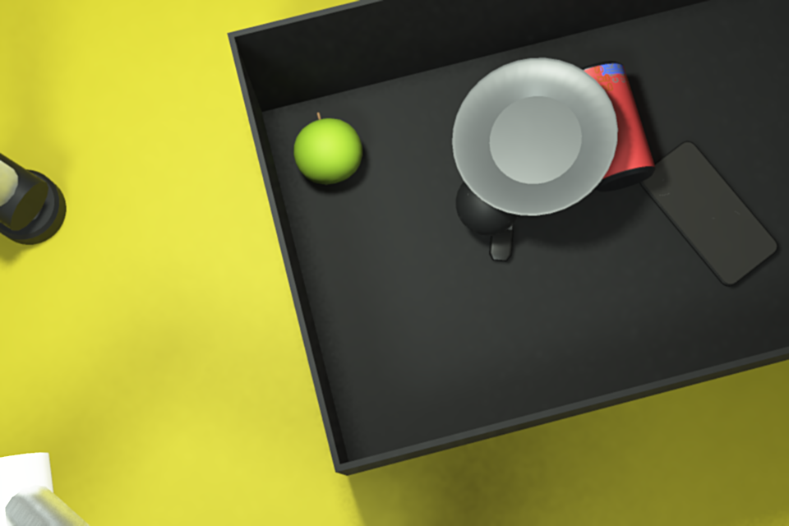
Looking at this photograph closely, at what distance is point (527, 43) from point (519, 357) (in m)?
0.337

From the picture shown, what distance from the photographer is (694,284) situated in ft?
4.109

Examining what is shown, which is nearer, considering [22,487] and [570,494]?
[22,487]

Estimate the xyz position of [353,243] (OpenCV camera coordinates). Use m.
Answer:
(-0.043, -0.020, 1.263)

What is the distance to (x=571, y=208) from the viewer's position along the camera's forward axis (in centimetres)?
126.8

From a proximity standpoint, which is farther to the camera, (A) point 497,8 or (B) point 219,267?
(B) point 219,267

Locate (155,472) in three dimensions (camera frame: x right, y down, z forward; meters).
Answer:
(-0.242, 0.212, 1.223)

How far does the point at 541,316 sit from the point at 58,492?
1.716 ft

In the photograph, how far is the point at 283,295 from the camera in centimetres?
125.6

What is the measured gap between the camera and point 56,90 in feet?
4.264

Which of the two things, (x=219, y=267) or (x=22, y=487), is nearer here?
(x=22, y=487)

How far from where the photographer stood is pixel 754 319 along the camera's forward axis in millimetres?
1245

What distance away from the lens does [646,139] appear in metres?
1.282

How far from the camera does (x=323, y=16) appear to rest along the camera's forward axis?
3.560 ft

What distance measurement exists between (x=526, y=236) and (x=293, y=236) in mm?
244

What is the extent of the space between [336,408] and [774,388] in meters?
0.449

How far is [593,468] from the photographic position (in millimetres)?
1221
